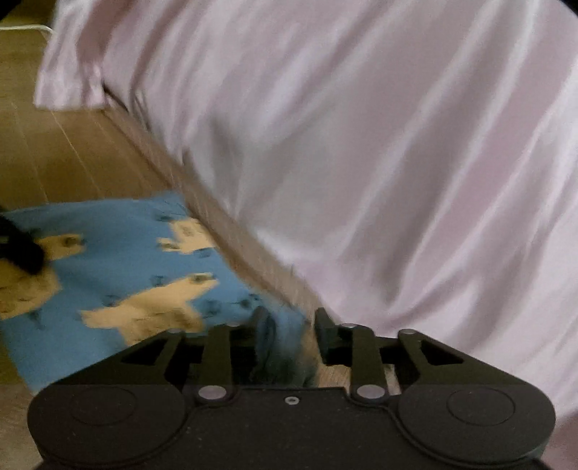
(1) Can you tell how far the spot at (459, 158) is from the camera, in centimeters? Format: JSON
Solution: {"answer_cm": 22.9}
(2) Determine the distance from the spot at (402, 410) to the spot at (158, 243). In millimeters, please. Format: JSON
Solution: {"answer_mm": 173}
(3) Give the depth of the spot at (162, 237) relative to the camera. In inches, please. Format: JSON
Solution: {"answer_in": 6.9}
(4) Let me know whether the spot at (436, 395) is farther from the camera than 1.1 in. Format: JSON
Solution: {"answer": true}
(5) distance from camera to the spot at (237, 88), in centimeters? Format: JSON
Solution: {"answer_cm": 32.8}
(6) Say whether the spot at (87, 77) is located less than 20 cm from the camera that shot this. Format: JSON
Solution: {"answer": false}
